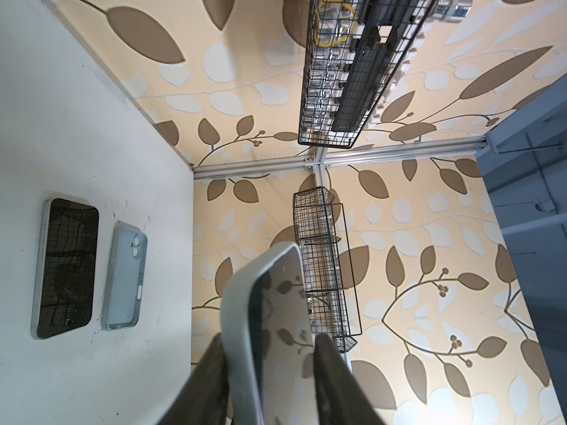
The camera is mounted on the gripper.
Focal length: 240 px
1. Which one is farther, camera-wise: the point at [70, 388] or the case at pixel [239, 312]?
My answer is the point at [70, 388].
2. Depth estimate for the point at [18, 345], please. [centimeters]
Its depth is about 22.3 cm.
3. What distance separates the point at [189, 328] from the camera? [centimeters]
About 61.2 cm.
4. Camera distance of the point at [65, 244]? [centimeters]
Roughly 27.4 cm from the viewpoint.
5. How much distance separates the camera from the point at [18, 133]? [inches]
9.5 in, roughly.
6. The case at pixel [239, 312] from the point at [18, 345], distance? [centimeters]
approx 30.1 cm
